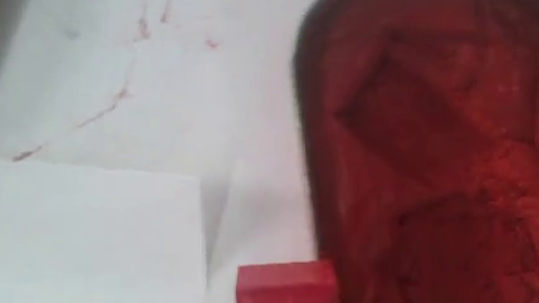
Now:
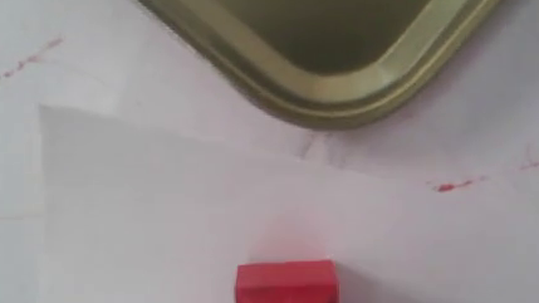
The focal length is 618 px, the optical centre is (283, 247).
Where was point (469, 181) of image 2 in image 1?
[39, 147]
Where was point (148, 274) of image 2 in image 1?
out of view
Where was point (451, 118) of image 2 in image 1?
[6, 104]
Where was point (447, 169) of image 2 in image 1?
[17, 141]
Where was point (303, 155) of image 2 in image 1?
out of view
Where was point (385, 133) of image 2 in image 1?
out of view
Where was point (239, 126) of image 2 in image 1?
out of view
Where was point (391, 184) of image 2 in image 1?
out of view
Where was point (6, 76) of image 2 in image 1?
out of view
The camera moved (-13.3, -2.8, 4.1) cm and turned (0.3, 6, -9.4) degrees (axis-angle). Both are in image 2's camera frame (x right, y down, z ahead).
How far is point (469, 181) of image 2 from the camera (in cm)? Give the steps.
In image 1: (39, 147)
Lens distortion: small
Corrected for the turn = (39, 147) rotated by (-0.3, -6, 9.4) degrees = (-18, 100)
Parallax in x = -18 - 469 = -487 px
Pixels from centre = -18 - 283 = -301 px
Depth = (focal length * move right - pixels from centre * move ahead) / parallax = (618 * (-13.3) - (-301) * 4.1) / (-487) = (-8219.4 - (-1234.1)) / (-487) = -6985.3 / (-487) = 14.3 cm
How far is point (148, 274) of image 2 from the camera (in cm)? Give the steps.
In image 1: out of view, so can't triangulate
Depth ≈ 15.0 cm
